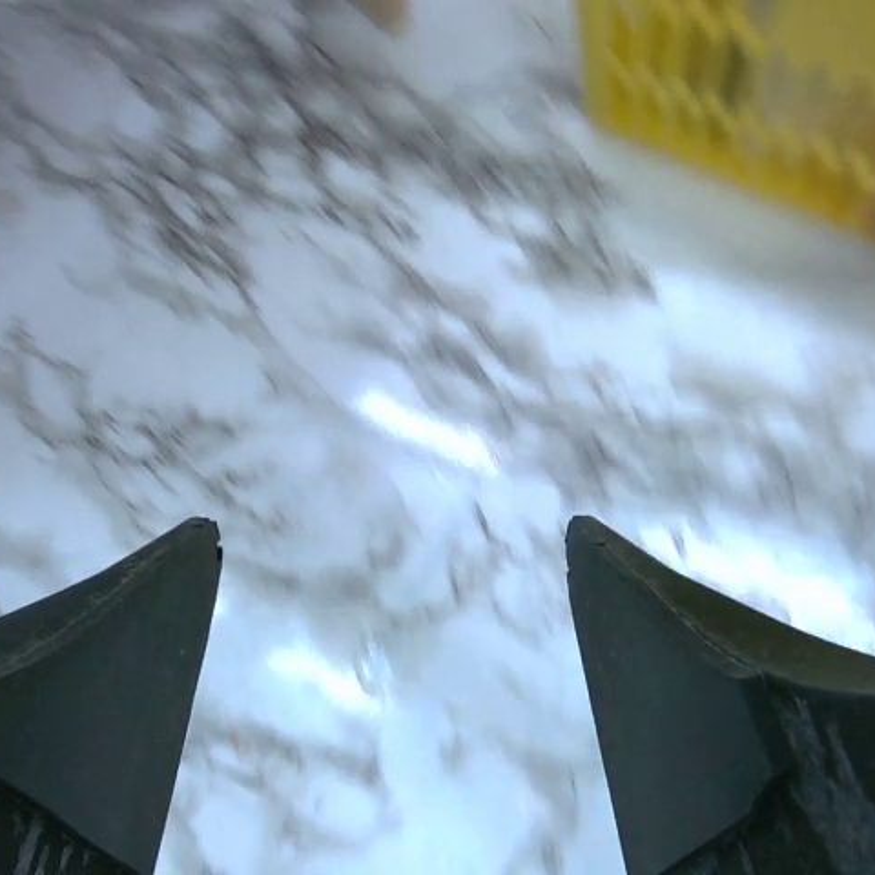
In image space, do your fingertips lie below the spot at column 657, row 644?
No.

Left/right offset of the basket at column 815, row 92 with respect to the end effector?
15 cm right, approximately.

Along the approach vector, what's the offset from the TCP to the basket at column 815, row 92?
Around 18 cm to go.

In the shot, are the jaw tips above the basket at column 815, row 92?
No.

